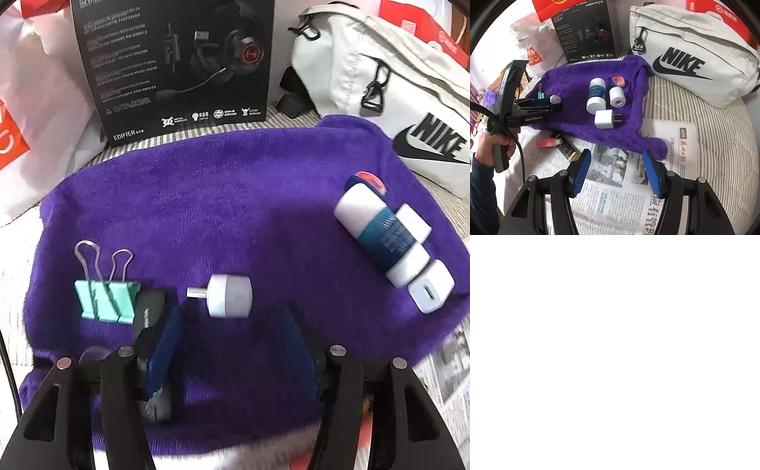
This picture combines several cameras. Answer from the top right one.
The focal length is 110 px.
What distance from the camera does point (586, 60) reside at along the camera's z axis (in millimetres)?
373

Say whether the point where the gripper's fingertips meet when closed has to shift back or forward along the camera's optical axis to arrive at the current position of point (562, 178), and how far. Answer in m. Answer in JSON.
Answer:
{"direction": "back", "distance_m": 0.062}

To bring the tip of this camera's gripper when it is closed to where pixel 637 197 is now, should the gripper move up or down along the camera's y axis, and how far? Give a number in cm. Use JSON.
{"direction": "down", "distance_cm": 7.0}

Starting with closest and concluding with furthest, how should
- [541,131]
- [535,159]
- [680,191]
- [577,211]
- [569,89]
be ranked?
[680,191] → [577,211] → [535,159] → [541,131] → [569,89]

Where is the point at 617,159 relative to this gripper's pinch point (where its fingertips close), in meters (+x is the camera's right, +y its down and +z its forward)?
(-0.002, 0.021, 0.040)

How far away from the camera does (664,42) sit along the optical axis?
0.176 meters

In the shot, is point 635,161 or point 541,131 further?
point 541,131

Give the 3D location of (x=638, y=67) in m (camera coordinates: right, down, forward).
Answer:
(0.049, -0.130, 0.233)

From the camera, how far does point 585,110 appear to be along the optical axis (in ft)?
0.742

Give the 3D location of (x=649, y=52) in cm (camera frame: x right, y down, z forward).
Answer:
(7.5, -16.6, 21.4)

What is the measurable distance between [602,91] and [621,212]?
212 mm

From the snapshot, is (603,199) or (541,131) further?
(541,131)

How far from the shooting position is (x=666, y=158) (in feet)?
0.504

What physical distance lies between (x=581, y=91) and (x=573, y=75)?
93 millimetres

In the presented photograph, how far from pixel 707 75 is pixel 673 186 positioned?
219mm

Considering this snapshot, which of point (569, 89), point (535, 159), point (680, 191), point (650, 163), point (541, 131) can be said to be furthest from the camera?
point (569, 89)

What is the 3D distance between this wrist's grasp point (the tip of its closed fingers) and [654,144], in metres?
0.051

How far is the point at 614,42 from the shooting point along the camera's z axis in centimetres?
29.4

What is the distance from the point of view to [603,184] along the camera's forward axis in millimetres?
150

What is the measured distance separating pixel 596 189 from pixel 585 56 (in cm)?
42.1

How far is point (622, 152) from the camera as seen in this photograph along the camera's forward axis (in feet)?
0.568

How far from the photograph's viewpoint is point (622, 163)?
164 mm

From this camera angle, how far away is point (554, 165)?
174 millimetres

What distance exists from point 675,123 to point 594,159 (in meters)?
0.153

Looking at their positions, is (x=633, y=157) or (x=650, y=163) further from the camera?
(x=633, y=157)

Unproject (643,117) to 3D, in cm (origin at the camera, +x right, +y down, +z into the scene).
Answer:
(4.9, -1.1, 20.3)

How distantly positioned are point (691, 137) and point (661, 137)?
5.6 cm
